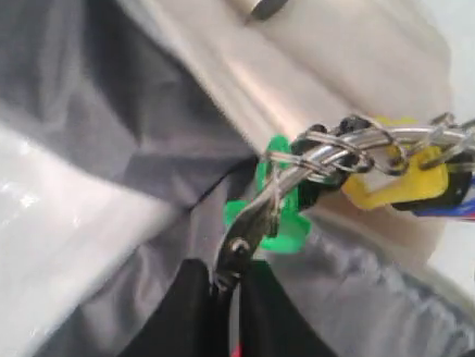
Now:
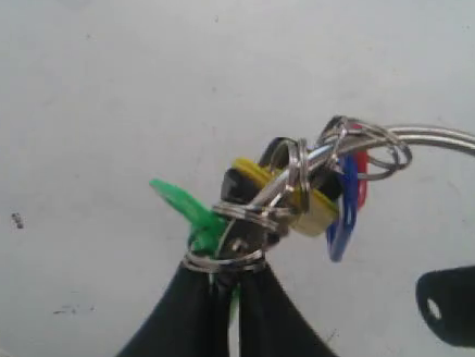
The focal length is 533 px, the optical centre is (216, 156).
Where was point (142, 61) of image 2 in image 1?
out of view
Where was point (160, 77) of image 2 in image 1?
out of view
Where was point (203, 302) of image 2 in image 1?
on the gripper
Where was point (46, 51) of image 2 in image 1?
out of view
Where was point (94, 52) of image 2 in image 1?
out of view
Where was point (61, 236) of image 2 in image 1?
out of view
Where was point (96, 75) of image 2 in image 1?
out of view
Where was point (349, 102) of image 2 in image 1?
out of view
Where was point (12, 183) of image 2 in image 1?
out of view
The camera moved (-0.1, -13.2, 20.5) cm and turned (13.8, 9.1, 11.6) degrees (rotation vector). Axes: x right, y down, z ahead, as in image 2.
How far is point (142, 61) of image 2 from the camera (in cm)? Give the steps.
Same point in image 1: out of view, so can't triangulate
Depth by eye ≈ 27.8 cm
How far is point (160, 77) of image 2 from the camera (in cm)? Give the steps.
Same point in image 1: out of view, so can't triangulate
Depth by eye ≈ 27.6 cm
